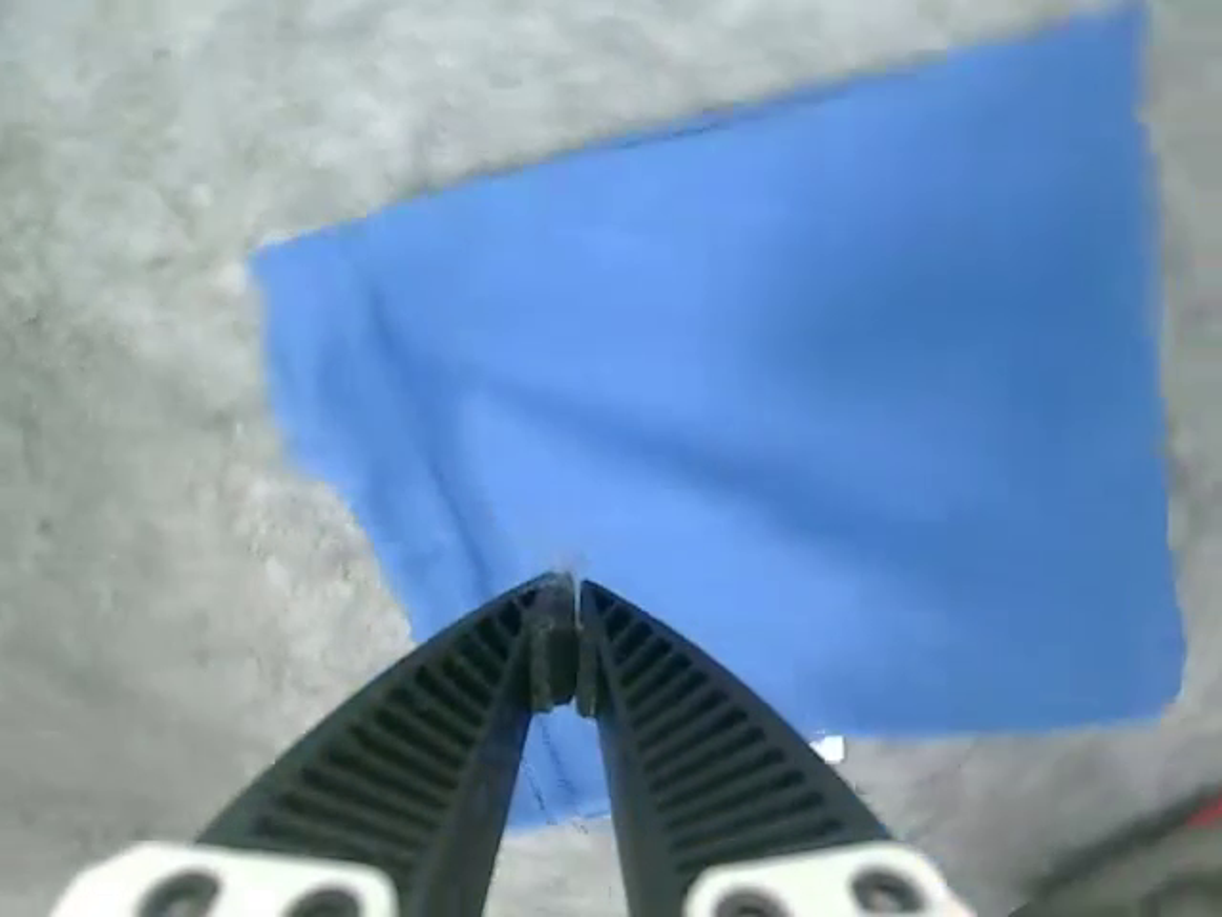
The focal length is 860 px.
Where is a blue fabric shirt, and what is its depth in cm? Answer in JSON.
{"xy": [764, 419], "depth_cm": 19.6}
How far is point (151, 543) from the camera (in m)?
0.21
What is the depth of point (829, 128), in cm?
17.4
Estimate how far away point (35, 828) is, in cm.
24.1
